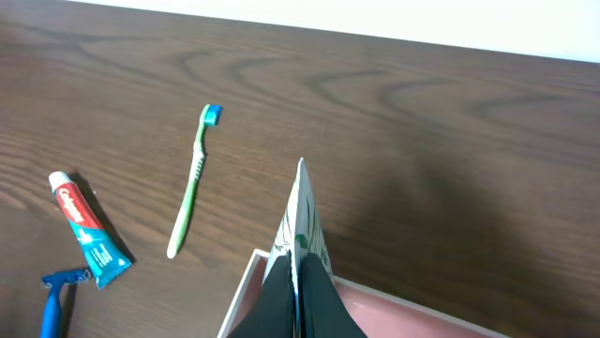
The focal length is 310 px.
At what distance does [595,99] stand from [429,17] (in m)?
0.207

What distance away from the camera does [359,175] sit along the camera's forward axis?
0.322m

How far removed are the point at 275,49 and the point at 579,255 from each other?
40.4cm

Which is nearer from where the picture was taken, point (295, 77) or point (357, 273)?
point (357, 273)

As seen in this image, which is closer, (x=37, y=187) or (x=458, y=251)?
(x=458, y=251)

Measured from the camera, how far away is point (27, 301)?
288 millimetres

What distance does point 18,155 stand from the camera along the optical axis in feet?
1.232

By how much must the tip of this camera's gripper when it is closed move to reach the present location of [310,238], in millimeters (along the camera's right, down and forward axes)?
(5, -11, 7)

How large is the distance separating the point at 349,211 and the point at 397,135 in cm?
10.7

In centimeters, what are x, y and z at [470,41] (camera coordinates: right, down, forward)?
(22.0, -15.9, 38.3)

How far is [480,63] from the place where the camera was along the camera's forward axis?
15.00 inches

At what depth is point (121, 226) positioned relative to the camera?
0.317 m

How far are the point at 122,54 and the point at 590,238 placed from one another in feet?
1.972

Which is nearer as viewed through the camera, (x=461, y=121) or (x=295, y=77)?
(x=461, y=121)

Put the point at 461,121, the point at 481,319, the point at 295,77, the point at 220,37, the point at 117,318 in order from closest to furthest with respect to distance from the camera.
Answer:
the point at 481,319
the point at 117,318
the point at 461,121
the point at 295,77
the point at 220,37

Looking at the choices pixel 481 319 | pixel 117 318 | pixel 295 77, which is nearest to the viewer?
pixel 481 319

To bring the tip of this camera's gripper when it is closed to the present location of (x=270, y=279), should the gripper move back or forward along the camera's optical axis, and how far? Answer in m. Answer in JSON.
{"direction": "back", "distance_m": 0.019}

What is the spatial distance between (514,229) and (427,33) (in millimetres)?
258

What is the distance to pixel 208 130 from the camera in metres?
0.368

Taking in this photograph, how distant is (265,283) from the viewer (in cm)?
7.4

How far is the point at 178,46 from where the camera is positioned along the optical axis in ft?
1.466

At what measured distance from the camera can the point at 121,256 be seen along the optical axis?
29.2 cm

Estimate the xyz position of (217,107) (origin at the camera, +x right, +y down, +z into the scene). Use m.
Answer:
(-0.097, -0.073, 0.373)

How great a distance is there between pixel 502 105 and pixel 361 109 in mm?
161

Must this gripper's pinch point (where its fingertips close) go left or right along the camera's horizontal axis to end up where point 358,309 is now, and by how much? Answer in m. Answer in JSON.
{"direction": "right", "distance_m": 0.052}

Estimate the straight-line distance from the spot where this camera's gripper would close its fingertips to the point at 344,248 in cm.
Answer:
20.2

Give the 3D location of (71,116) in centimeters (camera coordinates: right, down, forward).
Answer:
(-29.8, -6.7, 39.8)
